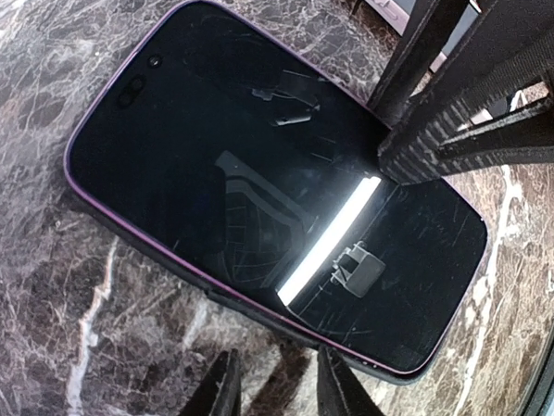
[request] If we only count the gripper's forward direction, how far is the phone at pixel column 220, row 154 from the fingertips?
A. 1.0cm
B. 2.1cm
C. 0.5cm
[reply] B
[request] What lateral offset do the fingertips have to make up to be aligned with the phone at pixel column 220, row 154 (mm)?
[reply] 17mm left
